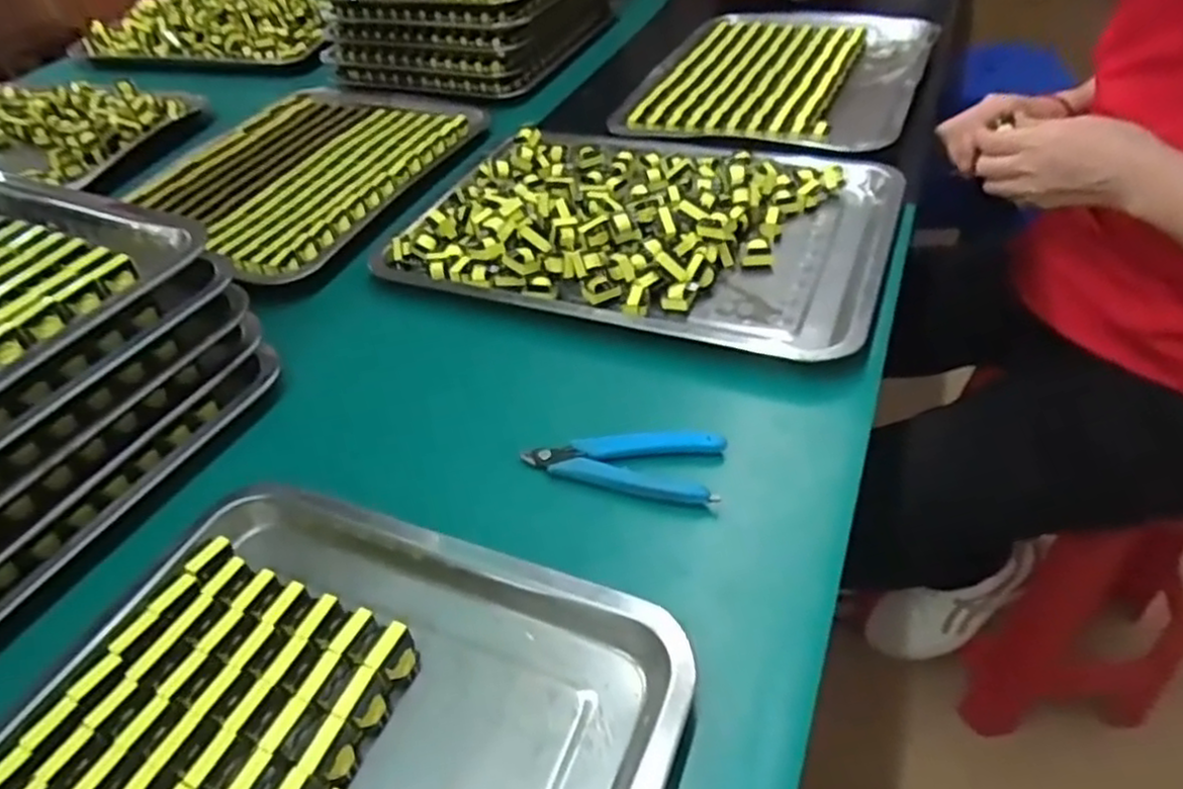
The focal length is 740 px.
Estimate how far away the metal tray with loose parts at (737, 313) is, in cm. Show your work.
Endpoints: (374, 251), (868, 333)
Real size ~ 42.2 cm
Apparent size = sqrt((868 - 374)**2 + (333 - 251)**2) = 501 px
Depth = focal length * real size / apparent size = 740 * 42.2 / 501 = 62.3 cm
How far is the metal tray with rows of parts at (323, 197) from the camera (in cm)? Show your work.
Endpoints: (122, 200), (487, 121)
Real size ~ 38.6 cm
Apparent size = sqrt((487 - 122)**2 + (200 - 121)**2) = 373 px
Depth = focal length * real size / apparent size = 740 * 38.6 / 373 = 76.6 cm
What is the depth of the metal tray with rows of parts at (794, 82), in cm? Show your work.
Endpoints: (608, 123), (939, 27)
Real size ~ 39.3 cm
Apparent size = sqrt((939 - 608)**2 + (123 - 27)**2) = 345 px
Depth = focal length * real size / apparent size = 740 * 39.3 / 345 = 84.3 cm
